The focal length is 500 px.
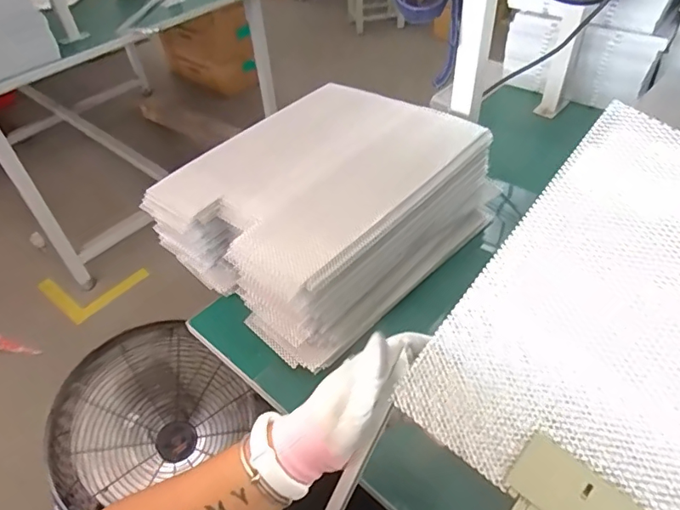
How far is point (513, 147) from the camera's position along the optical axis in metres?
1.017

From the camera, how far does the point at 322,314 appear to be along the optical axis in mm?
512

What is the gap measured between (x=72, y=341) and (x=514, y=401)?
172.0 cm

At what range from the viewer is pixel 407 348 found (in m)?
0.386

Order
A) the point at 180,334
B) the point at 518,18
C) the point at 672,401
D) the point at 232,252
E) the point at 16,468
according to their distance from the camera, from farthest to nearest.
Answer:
1. the point at 16,468
2. the point at 180,334
3. the point at 518,18
4. the point at 232,252
5. the point at 672,401

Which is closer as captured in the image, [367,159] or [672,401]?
[672,401]

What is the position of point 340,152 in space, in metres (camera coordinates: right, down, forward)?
(0.001, -0.130, 0.636)

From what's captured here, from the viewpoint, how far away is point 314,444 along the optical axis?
0.372 meters

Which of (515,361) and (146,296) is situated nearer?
(515,361)

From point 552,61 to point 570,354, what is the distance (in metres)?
0.706

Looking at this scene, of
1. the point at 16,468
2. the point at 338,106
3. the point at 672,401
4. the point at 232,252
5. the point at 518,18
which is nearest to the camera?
the point at 672,401

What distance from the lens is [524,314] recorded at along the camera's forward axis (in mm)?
379

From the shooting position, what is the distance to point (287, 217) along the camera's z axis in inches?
21.17

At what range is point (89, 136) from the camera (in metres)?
2.075

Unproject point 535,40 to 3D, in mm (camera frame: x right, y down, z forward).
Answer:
(356, -392, 912)

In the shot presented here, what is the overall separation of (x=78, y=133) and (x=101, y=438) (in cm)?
167.8

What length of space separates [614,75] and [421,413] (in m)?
0.774

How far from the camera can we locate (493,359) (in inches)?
14.52

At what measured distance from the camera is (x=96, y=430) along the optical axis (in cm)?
95.0

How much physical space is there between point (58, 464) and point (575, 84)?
3.825 ft

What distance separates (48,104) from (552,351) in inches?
95.13

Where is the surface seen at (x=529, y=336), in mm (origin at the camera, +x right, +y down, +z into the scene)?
(141, 60, 372)
